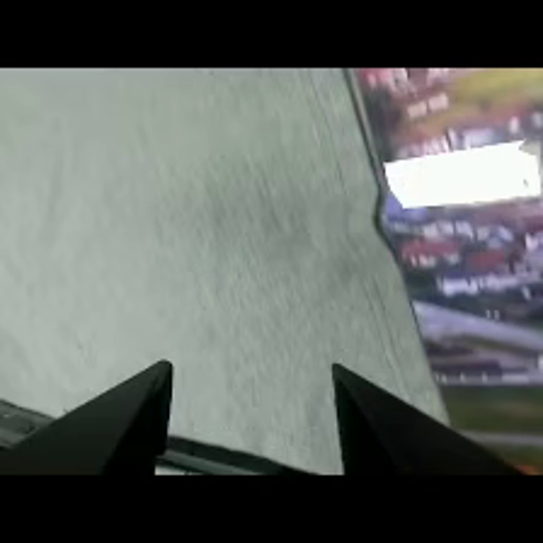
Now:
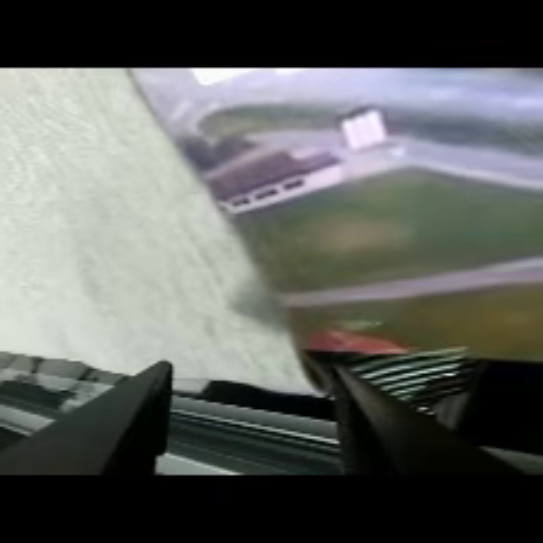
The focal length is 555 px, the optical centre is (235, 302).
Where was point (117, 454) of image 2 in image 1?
on the gripper
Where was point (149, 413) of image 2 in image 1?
on the gripper
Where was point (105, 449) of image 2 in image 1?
on the gripper
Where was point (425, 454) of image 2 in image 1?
on the gripper
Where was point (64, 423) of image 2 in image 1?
on the gripper
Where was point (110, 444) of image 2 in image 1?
on the gripper
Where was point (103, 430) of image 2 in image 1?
on the gripper
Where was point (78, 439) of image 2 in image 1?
on the gripper
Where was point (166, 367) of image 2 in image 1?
on the gripper
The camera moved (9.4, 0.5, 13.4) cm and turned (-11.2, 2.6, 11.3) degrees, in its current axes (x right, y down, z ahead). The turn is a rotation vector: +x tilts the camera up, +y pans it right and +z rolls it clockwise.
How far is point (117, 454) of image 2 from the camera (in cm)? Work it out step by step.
Match in image 1: it moves with the camera, so can't triangulate
Depth: about 11.9 cm
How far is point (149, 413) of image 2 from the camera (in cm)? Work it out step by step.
Match in image 1: it moves with the camera, so can't triangulate
Depth: about 14.0 cm
